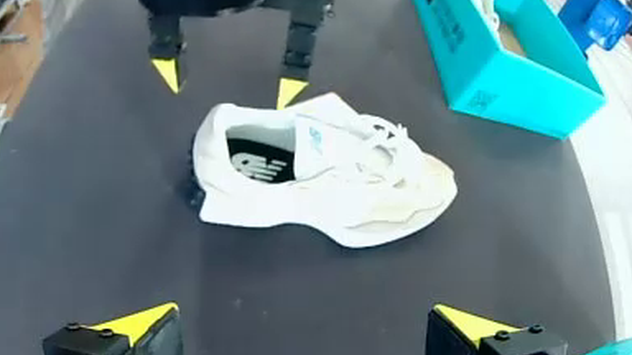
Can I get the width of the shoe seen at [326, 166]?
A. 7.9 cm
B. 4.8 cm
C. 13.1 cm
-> C
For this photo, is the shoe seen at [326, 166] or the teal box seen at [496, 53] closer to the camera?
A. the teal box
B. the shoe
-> B
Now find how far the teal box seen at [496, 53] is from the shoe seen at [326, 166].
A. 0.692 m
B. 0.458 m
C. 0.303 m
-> C
